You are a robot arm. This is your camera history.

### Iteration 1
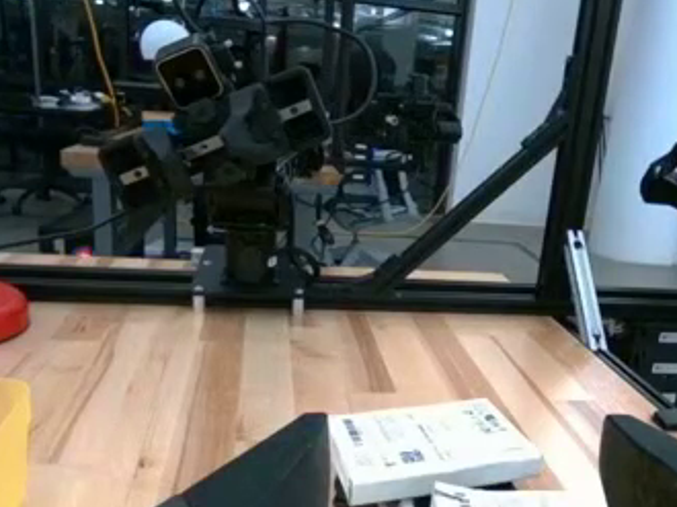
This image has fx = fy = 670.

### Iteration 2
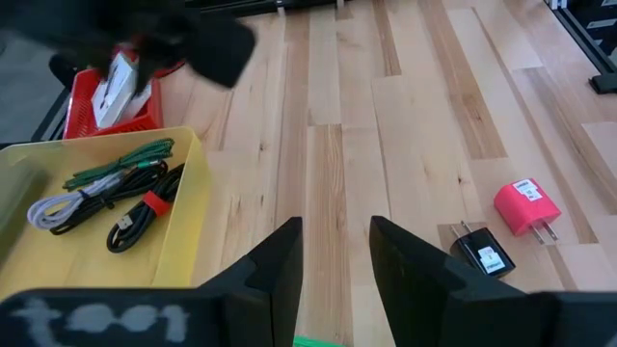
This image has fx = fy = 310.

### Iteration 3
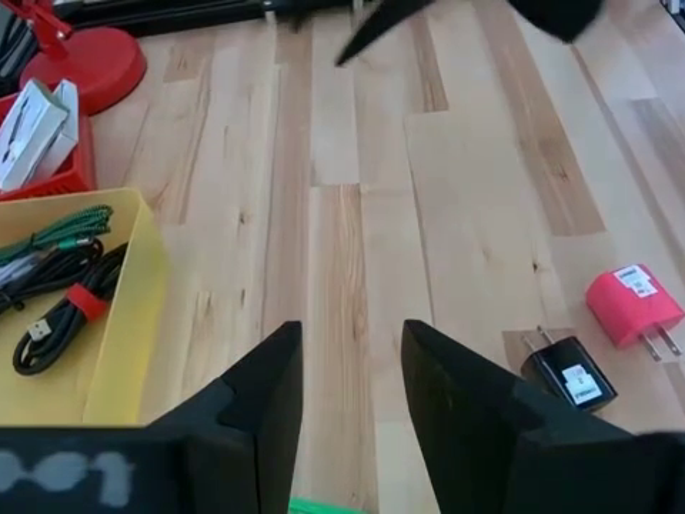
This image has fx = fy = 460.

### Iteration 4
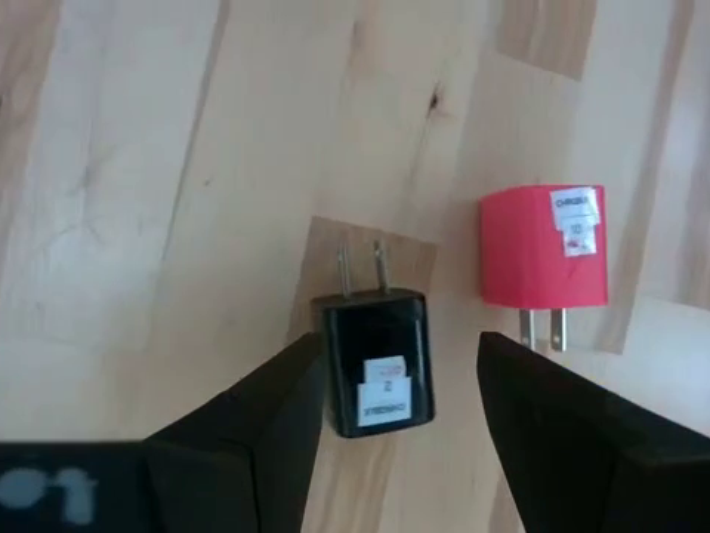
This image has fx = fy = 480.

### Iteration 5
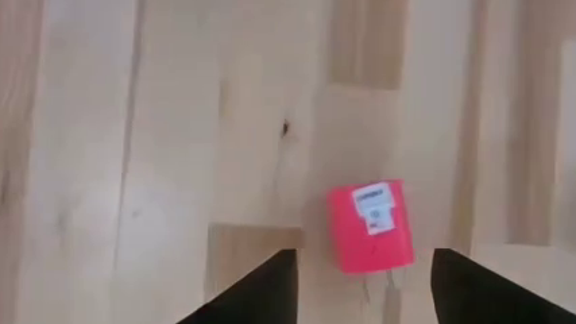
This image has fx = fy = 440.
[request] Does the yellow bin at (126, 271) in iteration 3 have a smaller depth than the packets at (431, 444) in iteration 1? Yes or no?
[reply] yes
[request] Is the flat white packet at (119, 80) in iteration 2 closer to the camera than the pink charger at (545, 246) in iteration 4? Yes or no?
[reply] no
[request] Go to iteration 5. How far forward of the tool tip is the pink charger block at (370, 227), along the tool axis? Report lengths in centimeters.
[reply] 7.6 cm
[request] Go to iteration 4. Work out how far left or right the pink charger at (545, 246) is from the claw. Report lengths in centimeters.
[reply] 4.6 cm to the right
